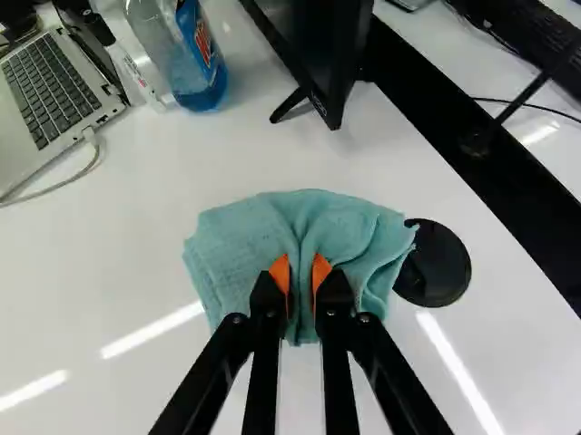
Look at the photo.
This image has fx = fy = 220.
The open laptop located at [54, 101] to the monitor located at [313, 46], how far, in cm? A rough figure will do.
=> About 39 cm
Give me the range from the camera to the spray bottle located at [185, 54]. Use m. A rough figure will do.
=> About 0.23 m
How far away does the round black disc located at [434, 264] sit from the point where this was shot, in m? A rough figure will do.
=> About 0.21 m
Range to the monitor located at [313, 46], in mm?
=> About 186 mm
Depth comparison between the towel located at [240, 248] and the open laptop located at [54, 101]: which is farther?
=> The open laptop
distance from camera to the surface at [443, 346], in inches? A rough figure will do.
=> About 7 in
